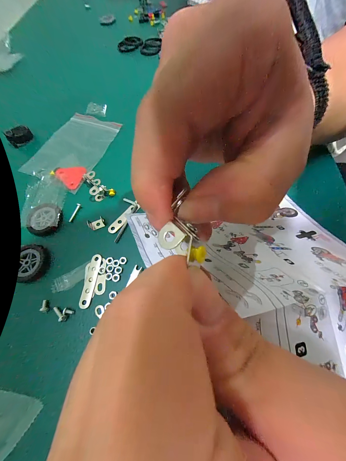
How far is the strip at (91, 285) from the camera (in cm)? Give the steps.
Endpoints: (96, 254), (82, 309)
Real size: about 5.3 cm
Size in the image = sqrt((96 - 82)^2 + (309 - 254)^2) = 57 px
Focal length: about 180 px
Depth = focal length * real size / size in the image = 180 * 5.3 / 57 = 16.7 cm
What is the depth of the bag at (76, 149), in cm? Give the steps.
Endpoints: (19, 170), (121, 124)
Real size: about 14.6 cm
Size in the image = sqrt((121 - 19)^2 + (170 - 124)^2) = 112 px
Depth = focal length * real size / size in the image = 180 * 14.6 / 112 = 23.5 cm
